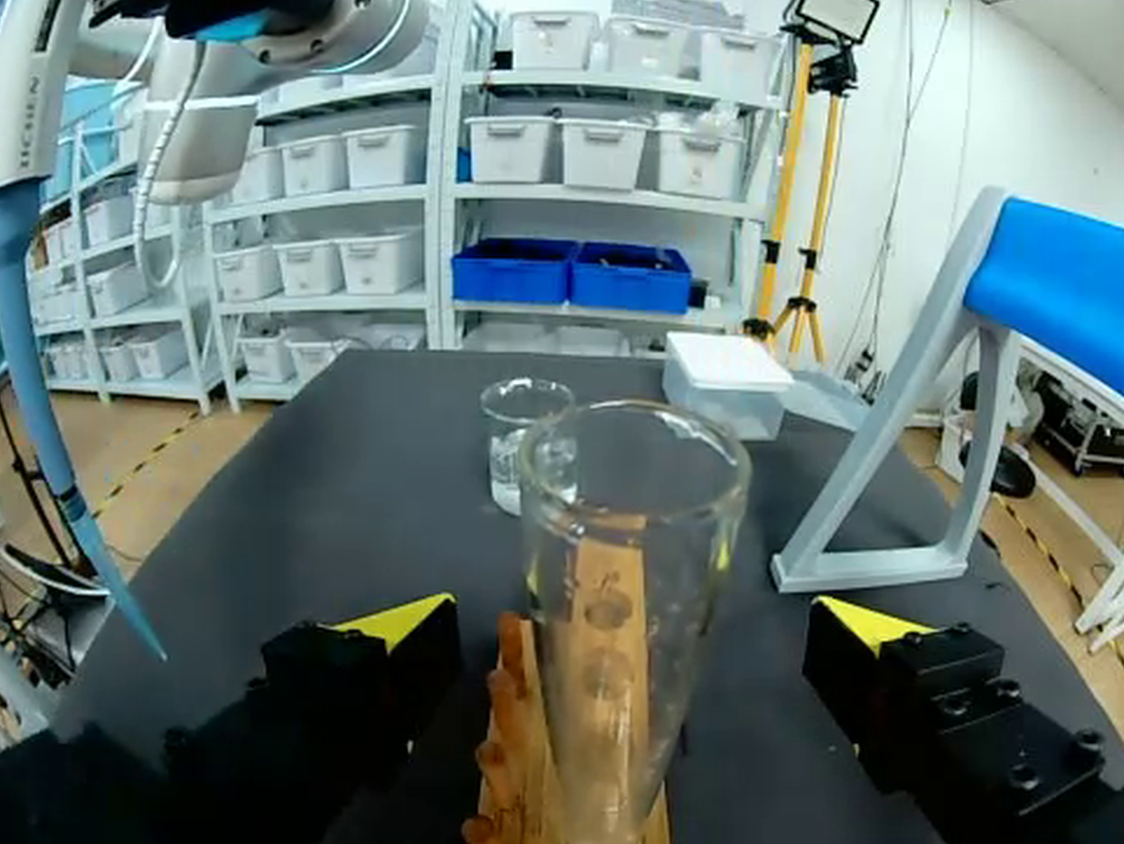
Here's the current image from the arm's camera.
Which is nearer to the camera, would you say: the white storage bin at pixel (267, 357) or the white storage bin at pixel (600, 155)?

the white storage bin at pixel (600, 155)

